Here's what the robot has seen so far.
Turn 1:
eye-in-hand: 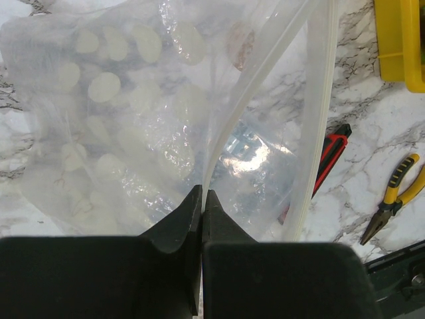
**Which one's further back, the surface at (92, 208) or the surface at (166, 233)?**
the surface at (92, 208)

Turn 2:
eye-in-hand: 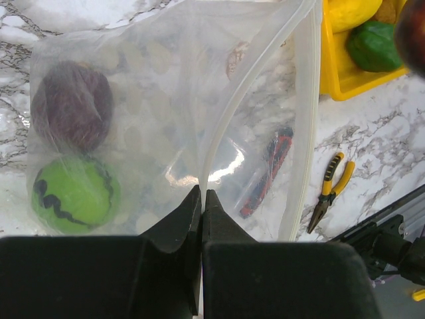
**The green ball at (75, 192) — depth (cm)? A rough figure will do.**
around 29 centimetres

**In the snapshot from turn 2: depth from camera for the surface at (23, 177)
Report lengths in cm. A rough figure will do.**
around 28 centimetres

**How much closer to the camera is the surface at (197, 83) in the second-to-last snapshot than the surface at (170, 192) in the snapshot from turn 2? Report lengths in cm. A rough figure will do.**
5 centimetres

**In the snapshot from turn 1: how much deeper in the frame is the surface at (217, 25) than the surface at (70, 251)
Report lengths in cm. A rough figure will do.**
around 25 centimetres

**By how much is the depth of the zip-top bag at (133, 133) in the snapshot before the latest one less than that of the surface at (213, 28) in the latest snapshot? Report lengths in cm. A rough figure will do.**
5 centimetres

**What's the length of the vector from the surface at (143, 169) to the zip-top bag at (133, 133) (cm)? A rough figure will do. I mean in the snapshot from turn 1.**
around 5 centimetres

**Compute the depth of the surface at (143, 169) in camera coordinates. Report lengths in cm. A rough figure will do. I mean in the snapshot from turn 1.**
around 32 centimetres

